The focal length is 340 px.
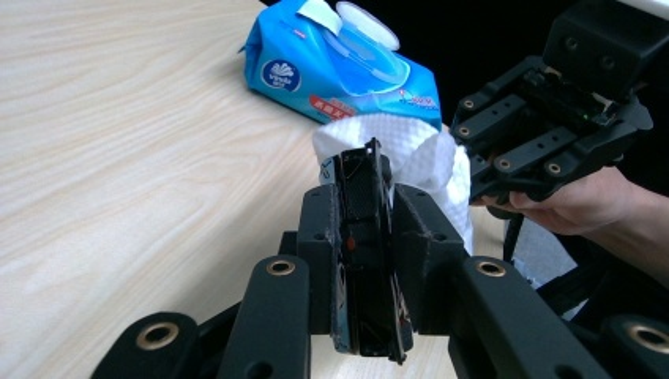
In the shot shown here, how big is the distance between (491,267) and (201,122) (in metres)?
0.26

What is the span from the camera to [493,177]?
0.513 ft

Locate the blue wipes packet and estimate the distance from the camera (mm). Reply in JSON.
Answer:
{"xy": [340, 67], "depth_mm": 311}

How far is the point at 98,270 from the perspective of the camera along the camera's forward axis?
0.565 ft

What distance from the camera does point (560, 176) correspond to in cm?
15.0

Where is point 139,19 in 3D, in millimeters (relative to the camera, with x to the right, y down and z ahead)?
(-191, -167, 334)

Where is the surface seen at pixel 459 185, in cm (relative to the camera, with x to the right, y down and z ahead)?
(4.9, -0.2, 13.4)

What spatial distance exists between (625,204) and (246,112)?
0.29 meters

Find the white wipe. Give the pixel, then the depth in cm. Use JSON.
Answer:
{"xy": [411, 158], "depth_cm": 12.3}

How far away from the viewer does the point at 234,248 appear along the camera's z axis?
213mm

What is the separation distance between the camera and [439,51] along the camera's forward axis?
0.48m

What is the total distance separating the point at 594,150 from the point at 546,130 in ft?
0.09

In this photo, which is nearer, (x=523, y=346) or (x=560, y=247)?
(x=523, y=346)

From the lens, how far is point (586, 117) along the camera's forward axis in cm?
16.1

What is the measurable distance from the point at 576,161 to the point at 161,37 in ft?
1.17

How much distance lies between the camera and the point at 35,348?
0.470 feet

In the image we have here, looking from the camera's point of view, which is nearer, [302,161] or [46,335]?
[46,335]

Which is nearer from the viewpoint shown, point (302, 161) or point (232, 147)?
point (232, 147)

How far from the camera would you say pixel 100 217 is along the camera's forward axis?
191 mm
